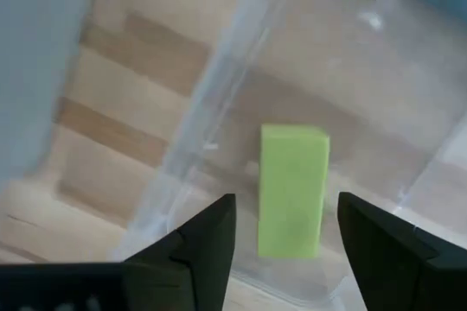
distance gripper fingertips→the yellow-green bar seen at (292, 190)? (in centimeters)
1.9
